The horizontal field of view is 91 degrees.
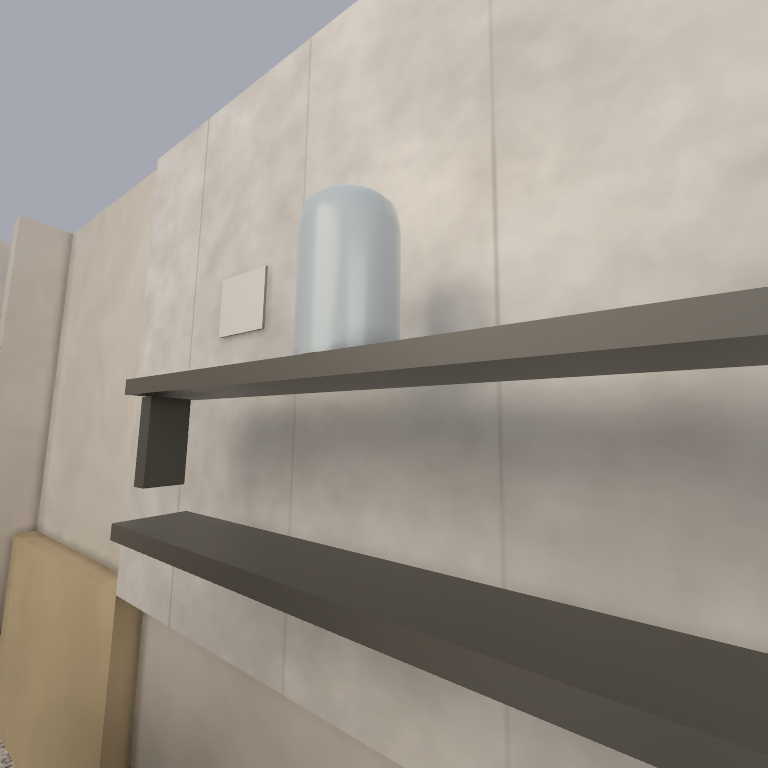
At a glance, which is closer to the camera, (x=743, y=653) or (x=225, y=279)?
(x=743, y=653)

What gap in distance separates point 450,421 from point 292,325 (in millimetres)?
446

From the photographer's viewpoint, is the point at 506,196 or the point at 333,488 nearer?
the point at 506,196

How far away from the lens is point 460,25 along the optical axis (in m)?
0.69

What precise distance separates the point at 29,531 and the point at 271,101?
2.29m

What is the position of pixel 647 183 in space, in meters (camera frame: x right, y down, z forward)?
(0.347, -0.264, 0.496)

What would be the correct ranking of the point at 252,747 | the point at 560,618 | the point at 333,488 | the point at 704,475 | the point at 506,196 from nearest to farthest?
the point at 560,618, the point at 704,475, the point at 506,196, the point at 333,488, the point at 252,747

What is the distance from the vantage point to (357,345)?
0.44 metres

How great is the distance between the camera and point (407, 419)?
2.173 feet

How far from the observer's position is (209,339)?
1050 mm

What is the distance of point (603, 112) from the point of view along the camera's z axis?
1.760ft

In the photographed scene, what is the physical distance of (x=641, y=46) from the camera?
518 millimetres

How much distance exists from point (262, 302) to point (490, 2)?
723mm

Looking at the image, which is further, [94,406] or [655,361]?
[94,406]

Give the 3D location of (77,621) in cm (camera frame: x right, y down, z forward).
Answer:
(-108.1, 83.8, 132.9)

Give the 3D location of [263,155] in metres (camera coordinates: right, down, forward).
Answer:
(-0.320, -0.607, 1.000)

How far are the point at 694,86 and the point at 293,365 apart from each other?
2.032 feet

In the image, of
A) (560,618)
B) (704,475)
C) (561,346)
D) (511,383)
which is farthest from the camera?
(511,383)

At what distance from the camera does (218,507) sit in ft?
3.09

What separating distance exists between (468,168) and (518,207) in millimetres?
128

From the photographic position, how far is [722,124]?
45.9 cm

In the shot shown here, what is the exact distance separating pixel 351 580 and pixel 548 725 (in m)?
0.33

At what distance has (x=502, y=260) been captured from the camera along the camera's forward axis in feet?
1.96
